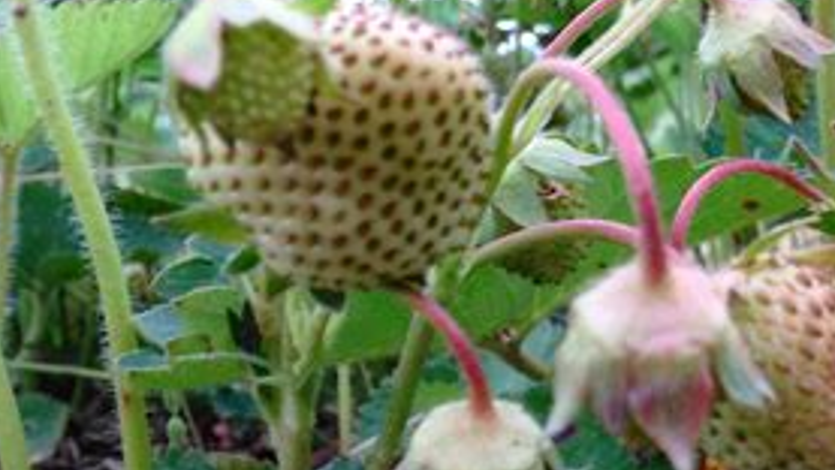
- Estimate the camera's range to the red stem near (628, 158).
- 0.238 metres.
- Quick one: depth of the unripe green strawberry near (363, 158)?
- 0.242 metres.
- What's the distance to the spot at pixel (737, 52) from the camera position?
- 0.300 metres.
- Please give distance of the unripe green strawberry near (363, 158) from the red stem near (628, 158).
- 0.025 metres.
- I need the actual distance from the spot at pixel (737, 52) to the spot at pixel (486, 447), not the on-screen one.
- 0.066 metres.
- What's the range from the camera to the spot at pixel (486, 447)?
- 0.255 metres.
